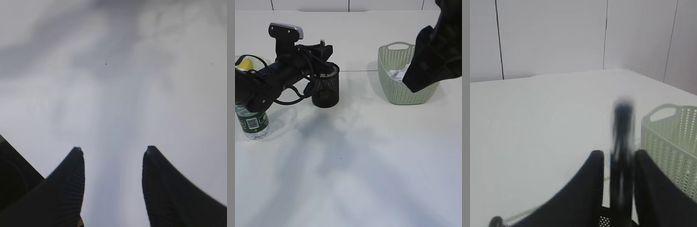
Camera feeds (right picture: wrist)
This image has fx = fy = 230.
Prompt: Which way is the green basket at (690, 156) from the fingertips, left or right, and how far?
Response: 0.085 meters to the right.

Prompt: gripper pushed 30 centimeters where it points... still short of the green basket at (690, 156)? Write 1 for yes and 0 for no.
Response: 0

